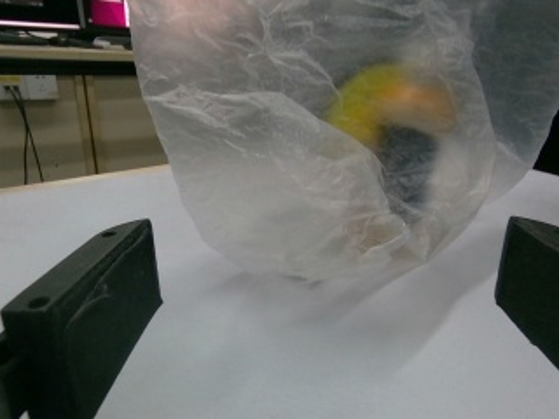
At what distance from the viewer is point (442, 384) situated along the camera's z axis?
0.196 meters

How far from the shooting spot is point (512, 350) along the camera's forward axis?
21.7 centimetres

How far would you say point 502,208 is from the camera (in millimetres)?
390

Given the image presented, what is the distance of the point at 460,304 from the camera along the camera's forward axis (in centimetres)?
25.3

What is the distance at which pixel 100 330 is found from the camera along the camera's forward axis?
0.223 feet

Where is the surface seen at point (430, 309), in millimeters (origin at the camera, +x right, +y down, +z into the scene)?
(101, 67, 248)

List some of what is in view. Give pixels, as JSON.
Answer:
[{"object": "bag", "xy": [313, 147]}, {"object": "wall socket", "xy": [27, 84]}]

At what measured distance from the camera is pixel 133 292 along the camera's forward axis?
0.080 meters

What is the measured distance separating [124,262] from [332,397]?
0.497 feet

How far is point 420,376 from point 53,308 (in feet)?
0.643

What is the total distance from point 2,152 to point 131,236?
4.997 ft

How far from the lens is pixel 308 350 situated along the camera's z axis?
21.7 centimetres

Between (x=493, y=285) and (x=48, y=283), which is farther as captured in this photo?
(x=493, y=285)

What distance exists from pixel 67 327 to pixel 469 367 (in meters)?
0.213

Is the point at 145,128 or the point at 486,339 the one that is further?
the point at 145,128

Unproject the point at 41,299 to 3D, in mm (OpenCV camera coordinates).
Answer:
(-37, 14, 60)

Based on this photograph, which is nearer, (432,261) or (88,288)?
(88,288)

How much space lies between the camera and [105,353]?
0.070 m
